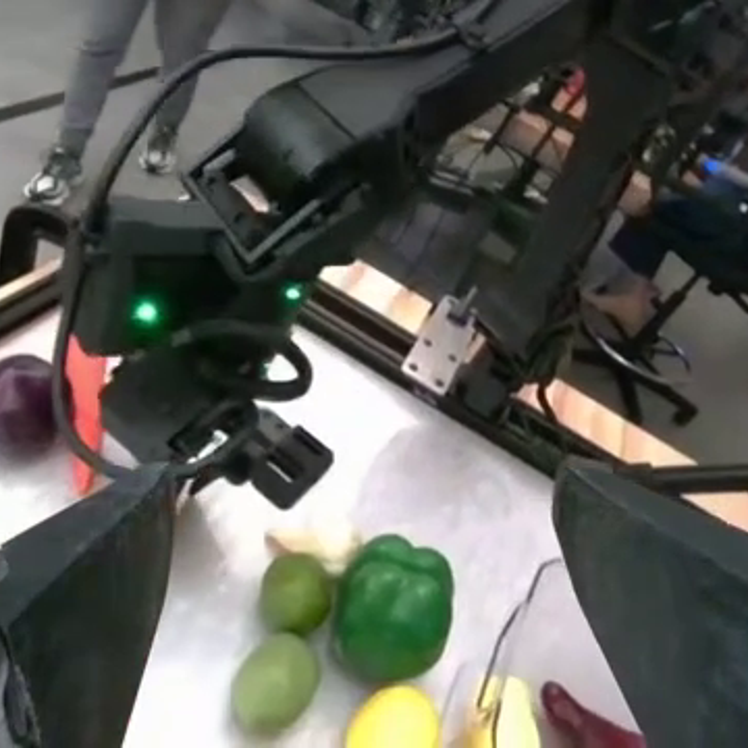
Check whether the green pepper @ (x=395, y=584) measures more than 32mm from side to side. Yes
What's the depth of the red pepper @ (x=568, y=713) in this frame in millimetres? Use a full sentence. The range from the camera to the red pepper @ (x=568, y=713) is 432mm.
Estimate the distance that separates the green pepper @ (x=395, y=584) and the red pepper @ (x=568, y=713). [millimetres] Use a full sentence. The green pepper @ (x=395, y=584) and the red pepper @ (x=568, y=713) sit about 151mm from each other.
